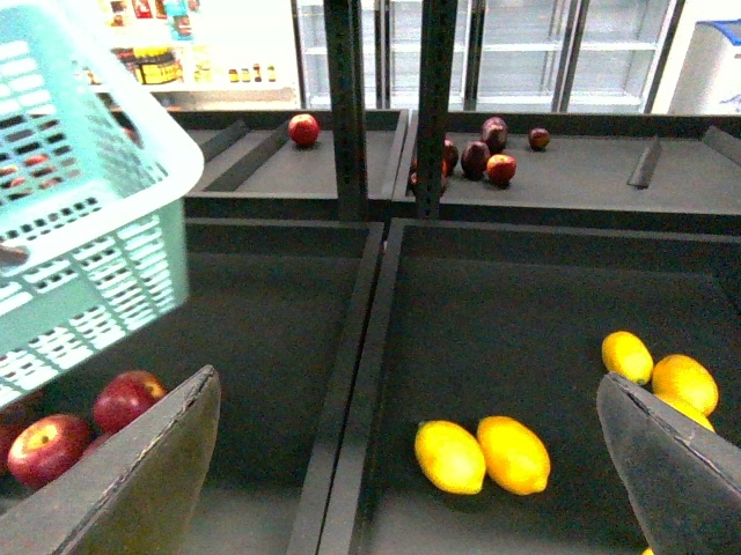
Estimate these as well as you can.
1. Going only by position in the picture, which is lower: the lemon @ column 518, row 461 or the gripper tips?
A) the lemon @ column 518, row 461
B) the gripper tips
A)
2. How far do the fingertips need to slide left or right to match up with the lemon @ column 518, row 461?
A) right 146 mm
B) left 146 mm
A)
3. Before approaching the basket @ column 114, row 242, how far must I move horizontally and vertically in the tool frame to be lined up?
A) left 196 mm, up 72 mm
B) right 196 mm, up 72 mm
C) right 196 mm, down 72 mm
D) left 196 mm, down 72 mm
D)
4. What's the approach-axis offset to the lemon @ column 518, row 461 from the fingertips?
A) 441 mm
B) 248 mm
B)
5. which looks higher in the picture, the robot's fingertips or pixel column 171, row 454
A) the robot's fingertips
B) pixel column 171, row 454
A)
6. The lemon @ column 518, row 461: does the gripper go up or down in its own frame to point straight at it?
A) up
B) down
B)
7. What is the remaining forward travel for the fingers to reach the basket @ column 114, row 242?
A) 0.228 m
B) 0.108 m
A)
